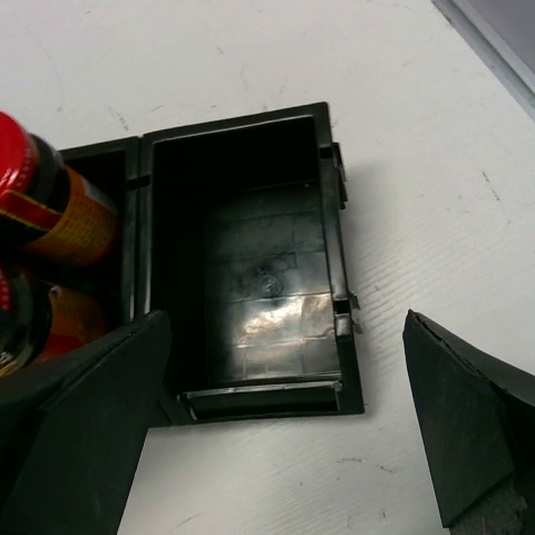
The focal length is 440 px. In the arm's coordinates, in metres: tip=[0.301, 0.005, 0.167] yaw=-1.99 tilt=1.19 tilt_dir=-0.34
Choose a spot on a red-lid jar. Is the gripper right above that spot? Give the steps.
Red-lid jar: pixel (12, 190)
Spot straight below the gripper: (339, 364)
Gap right in the image: about -0.141 m
Gap up in the image: about 0.072 m
Image right, in the arm's axes = (cos(yaw), sin(yaw)) = (cos(-1.99), sin(-1.99)) = (-0.407, -0.913)
Image up, in the arm's axes = (-sin(yaw), cos(yaw)) = (0.913, -0.407)
Move = gap right * image right + gap up * image up = -0.141 * (-0.407, -0.913) + 0.072 * (0.913, -0.407) = (0.123, 0.099) m
Target = tip + move = (0.301, 0.005) + (0.123, 0.099) = (0.424, 0.104) m
Distance to move = sqrt(0.123^2 + 0.099^2) = 0.158 m
Lined up (within 0.02 m)? 0.158 >= 0.02, so no
